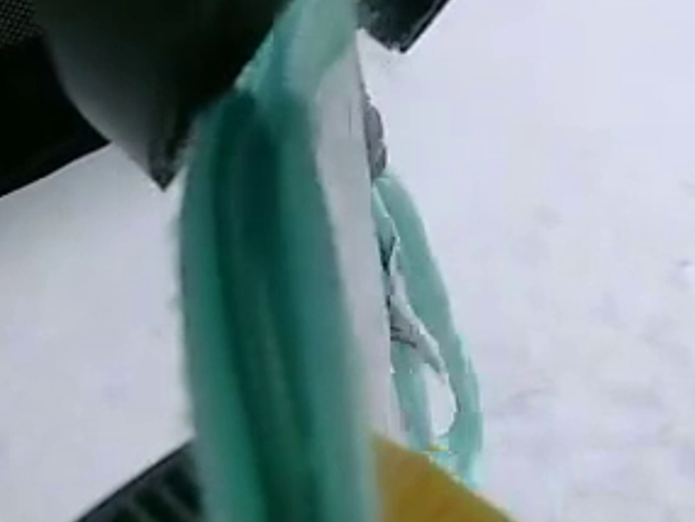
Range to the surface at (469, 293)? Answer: about 40 centimetres
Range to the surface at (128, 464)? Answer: about 36 centimetres
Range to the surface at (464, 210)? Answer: about 43 centimetres
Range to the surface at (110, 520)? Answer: about 11 centimetres
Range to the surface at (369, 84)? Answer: about 52 centimetres
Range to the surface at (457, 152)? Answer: about 46 centimetres
